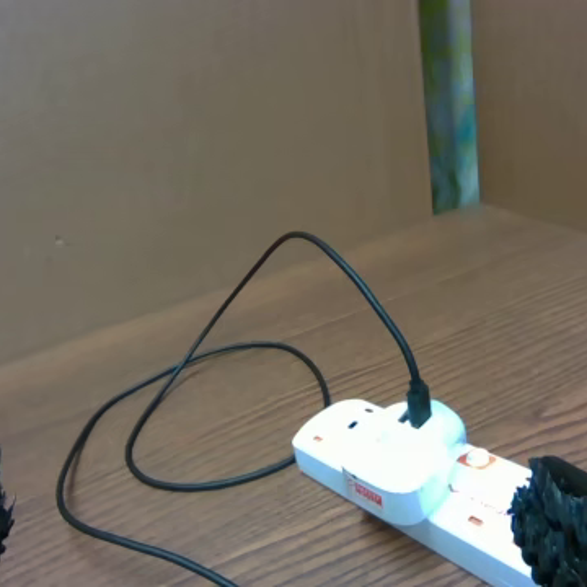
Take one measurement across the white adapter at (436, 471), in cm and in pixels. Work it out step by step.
Actual size ≈ 6.5 cm
Opposite edges: (402, 530), (464, 426)
Size in pixels = √((464 − 402)² + (530 − 426)²) = 121 px
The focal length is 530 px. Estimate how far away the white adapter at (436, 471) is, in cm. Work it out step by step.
Depth = focal length × actual size ÷ size in pixels = 530 × 6.5 ÷ 121 = 28.5 cm
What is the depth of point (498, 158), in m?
0.698
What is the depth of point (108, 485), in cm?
38.4
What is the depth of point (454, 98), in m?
0.706
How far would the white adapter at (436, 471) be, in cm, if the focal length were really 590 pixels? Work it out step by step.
Depth = focal length × actual size ÷ size in pixels = 590 × 6.5 ÷ 121 = 31.7 cm
